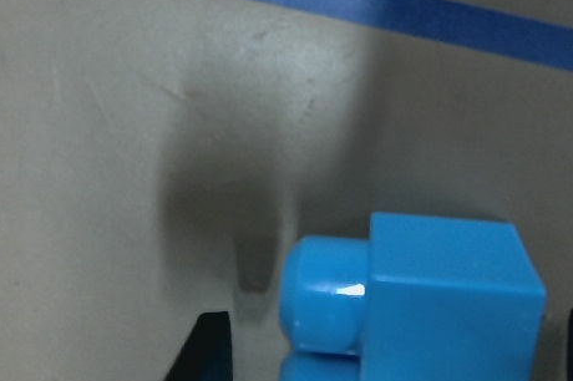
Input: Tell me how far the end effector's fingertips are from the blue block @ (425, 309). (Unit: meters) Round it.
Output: About 0.04 meters straight-line.
